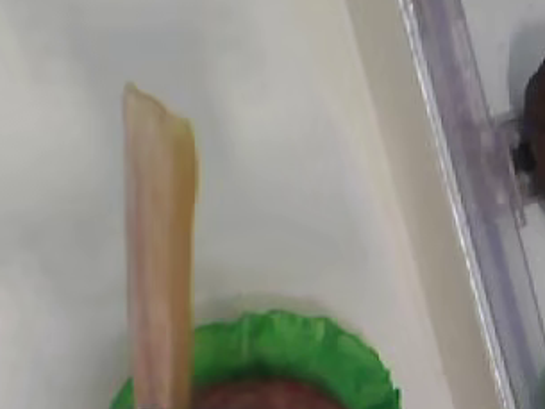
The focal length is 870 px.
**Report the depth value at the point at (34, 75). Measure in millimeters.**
Approximately 307mm.

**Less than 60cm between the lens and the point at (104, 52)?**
Yes.

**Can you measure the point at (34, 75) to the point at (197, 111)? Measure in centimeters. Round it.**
Approximately 6cm.

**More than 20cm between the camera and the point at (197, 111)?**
Yes.

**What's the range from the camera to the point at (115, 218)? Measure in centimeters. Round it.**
Approximately 32cm.

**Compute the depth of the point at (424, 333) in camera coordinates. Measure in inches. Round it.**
Approximately 14in.

